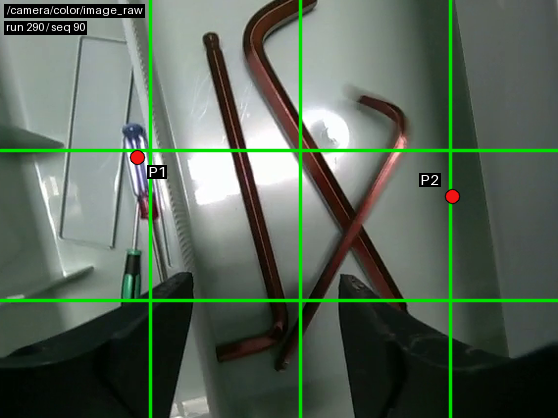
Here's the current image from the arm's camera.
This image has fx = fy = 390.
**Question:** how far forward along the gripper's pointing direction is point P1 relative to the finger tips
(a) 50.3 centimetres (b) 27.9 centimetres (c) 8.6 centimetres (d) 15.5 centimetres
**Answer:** (d) 15.5 centimetres

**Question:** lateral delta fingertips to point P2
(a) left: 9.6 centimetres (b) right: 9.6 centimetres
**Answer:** (b) right: 9.6 centimetres

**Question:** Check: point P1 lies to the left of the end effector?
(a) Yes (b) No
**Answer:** (a) Yes

